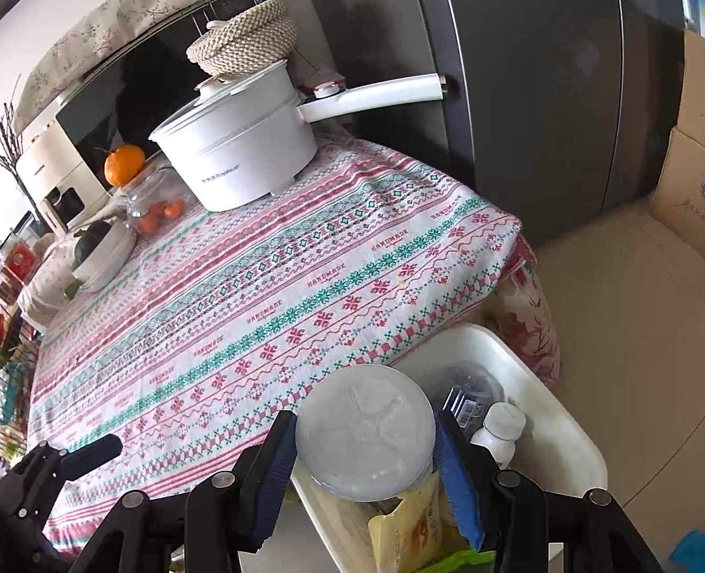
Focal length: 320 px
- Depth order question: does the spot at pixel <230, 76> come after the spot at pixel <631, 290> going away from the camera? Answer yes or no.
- no
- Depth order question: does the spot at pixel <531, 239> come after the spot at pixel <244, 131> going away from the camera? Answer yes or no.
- yes
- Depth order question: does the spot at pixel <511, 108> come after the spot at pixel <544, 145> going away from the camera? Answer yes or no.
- no
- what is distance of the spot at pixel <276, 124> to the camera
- That's 395 mm.
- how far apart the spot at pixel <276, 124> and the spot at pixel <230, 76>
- It comes to 131 mm.
